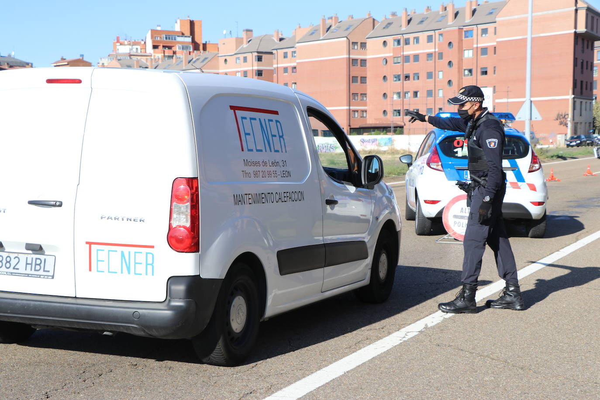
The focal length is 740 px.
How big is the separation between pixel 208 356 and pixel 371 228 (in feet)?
7.23

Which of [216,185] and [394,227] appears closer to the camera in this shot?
[216,185]

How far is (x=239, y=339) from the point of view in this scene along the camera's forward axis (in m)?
4.76

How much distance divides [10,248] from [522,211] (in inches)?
306

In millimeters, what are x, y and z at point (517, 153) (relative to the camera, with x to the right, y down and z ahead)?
(3133, -669, 10664)

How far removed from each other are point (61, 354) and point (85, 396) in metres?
0.93

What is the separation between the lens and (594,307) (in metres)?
6.55

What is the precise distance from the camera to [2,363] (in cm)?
468

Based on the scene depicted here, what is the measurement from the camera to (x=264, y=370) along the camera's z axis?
4602mm

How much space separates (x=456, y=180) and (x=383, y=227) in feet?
13.2

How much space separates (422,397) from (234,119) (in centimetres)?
203

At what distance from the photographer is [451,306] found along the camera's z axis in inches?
247

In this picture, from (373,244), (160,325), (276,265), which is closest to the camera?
(160,325)

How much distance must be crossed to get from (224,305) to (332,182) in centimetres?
159

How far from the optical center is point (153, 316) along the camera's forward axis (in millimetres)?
4203

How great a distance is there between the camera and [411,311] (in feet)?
21.0

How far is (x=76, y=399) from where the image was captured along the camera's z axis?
4.01 metres

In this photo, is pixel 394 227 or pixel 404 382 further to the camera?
pixel 394 227

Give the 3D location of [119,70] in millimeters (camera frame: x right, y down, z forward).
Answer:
(-1070, -770, 4391)

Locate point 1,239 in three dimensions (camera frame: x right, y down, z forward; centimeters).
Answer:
(-180, 24, 447)

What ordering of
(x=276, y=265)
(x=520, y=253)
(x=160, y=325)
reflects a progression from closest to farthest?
1. (x=160, y=325)
2. (x=276, y=265)
3. (x=520, y=253)

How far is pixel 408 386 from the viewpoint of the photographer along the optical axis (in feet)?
14.1

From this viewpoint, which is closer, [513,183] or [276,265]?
[276,265]
